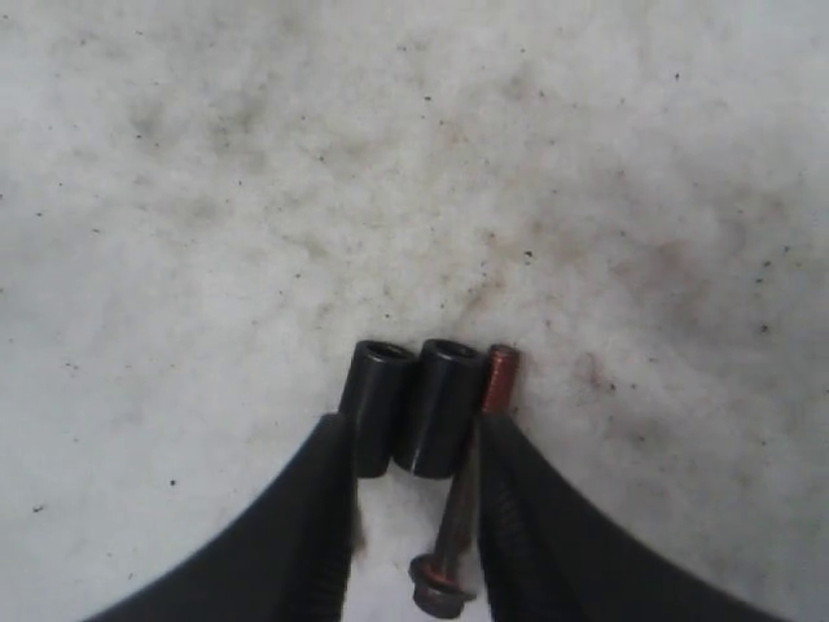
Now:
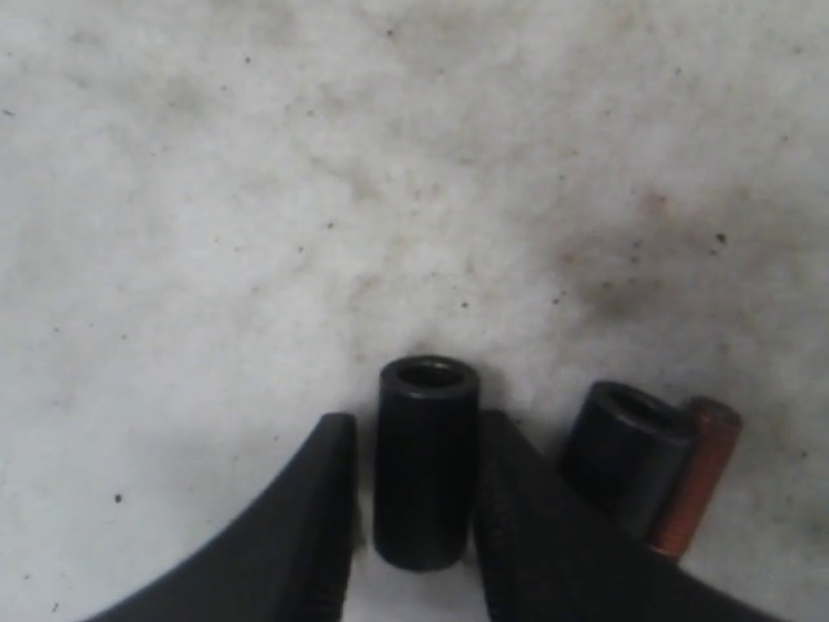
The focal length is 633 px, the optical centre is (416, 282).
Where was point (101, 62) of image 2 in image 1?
[152, 194]
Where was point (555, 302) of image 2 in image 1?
[441, 307]
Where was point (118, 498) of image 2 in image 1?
[173, 483]
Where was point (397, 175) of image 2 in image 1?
[335, 240]
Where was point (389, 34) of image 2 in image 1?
[321, 159]
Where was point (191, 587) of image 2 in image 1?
on the gripper
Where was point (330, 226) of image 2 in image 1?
[298, 276]
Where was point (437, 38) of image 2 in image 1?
[349, 158]
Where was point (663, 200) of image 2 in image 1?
[493, 235]
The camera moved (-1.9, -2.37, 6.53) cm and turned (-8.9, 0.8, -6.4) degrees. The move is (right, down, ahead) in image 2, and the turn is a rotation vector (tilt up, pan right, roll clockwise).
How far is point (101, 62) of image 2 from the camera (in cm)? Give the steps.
In image 1: (152, 194)
Lens distortion: small
With the camera's turn undone = (152, 194) rotated by (8.9, -0.8, 6.4) degrees = (149, 59)
Disparity in x = 149 − 101 = 48 px
Pixels from centre = 149 − 416 = -267 px
Depth = (focal length × move right − pixels from centre × move ahead) / disparity = (633 × (-1.9) − (-267) × 6.53) / 48 = (-1202.7 − (-1743.51)) / 48 = 540.81 / 48 = 11.3 cm
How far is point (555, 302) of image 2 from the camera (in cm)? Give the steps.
In image 1: (441, 307)
Lens distortion: small
With the camera's turn undone = (441, 307) rotated by (8.9, -0.8, 6.4) degrees = (435, 211)
Disparity in x = 435 − 555 = -120 px
Pixels from centre = 435 − 416 = 19 px
Depth = (focal length × move right − pixels from centre × move ahead) / disparity = (633 × (-1.9) − 19 × 6.53) / (-120) = (-1202.7 − 124.07) / (-120) = -1326.77 / (-120) = 11.1 cm
